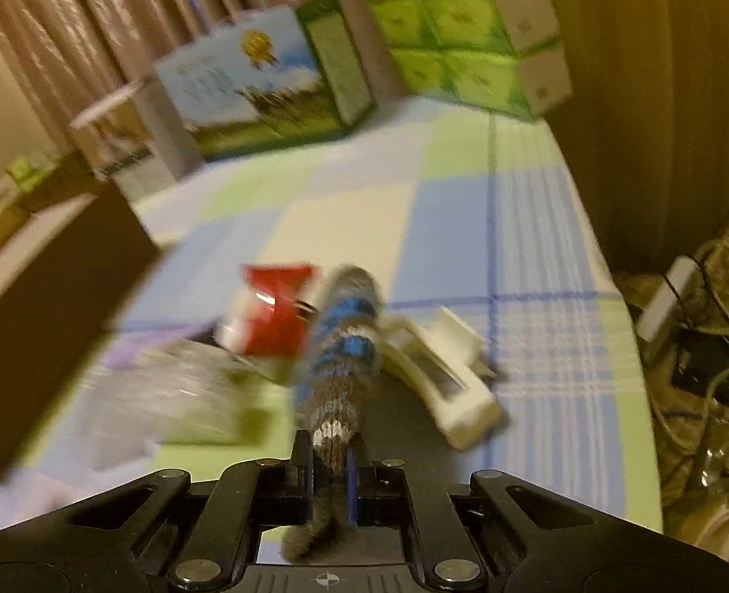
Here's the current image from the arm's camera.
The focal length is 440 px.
<question>What is the distance between the camera and the surface at (335, 575)?</question>
<answer>approximately 0.053 m</answer>
<question>Measure the straight-line distance from the surface at (33, 97) to the surface at (37, 86).</question>
<answer>approximately 0.059 m</answer>
<question>Any idea how far the surface at (201, 413) is from the surface at (335, 575)?</question>
<answer>approximately 0.224 m</answer>
<question>Let me know the depth of the surface at (505, 95).</question>
<answer>approximately 0.473 m</answer>
<question>The surface at (102, 123) closer than the surface at (201, 413)?</question>
<answer>nope</answer>
<question>Give me the depth of the surface at (37, 86).</question>
<answer>approximately 1.455 m</answer>
<question>Which is farther out, the surface at (146, 7) or the surface at (33, 97)?</question>
<answer>the surface at (33, 97)</answer>
